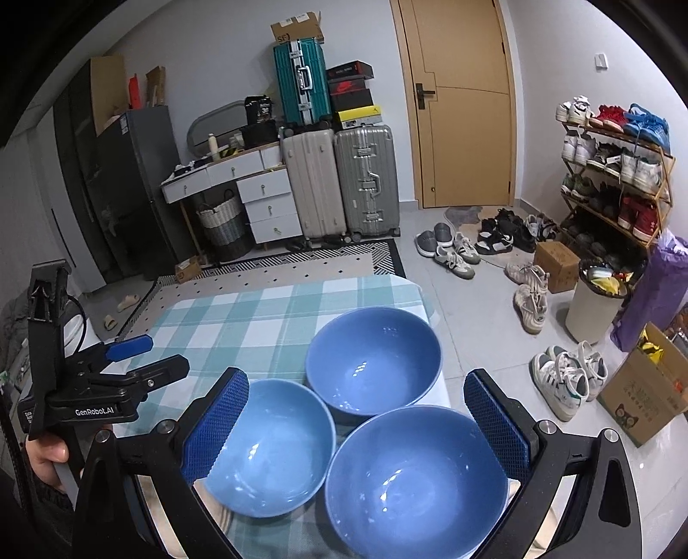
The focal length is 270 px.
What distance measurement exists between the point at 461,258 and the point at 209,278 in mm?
1826

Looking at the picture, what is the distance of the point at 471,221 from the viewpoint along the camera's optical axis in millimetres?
2037

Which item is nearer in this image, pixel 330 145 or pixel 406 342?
pixel 406 342

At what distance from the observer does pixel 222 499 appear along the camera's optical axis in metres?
0.202

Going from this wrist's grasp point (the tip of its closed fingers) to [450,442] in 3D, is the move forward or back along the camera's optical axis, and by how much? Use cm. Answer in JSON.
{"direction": "forward", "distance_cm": 13.3}

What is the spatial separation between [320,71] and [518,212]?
2.143 metres

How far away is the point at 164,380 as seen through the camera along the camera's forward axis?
0.635 feet

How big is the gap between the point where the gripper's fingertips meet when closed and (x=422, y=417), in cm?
19.3

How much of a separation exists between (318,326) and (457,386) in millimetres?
656

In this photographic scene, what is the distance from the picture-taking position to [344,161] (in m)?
1.590

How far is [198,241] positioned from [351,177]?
1.522 metres

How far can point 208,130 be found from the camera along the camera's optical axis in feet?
5.564

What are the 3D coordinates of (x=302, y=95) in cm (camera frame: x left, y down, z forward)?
(35.2, -131.6, 133.3)

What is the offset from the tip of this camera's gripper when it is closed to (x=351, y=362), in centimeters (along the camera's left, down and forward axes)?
(0.8, 7.3, 28.9)

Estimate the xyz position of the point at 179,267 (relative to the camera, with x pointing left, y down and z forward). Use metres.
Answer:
(1.508, -0.239, 1.874)

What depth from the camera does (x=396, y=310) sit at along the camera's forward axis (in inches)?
16.31

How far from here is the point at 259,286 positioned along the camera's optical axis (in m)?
1.640

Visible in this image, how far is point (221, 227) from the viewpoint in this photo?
1.848 meters

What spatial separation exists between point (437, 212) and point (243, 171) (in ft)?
5.559

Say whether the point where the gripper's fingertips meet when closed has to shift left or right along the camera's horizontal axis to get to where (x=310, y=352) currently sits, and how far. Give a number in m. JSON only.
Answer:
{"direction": "left", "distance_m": 0.066}

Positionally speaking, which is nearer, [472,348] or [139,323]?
[472,348]

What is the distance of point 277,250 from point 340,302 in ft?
5.247

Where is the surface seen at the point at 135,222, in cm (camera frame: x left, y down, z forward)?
(199.5, -65.8, 168.0)

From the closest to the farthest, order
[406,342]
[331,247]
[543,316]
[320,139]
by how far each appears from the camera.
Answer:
[406,342]
[543,316]
[320,139]
[331,247]

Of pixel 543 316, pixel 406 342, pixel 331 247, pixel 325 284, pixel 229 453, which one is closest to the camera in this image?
pixel 229 453

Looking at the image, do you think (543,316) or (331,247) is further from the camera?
(331,247)

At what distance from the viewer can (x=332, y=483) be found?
0.215m
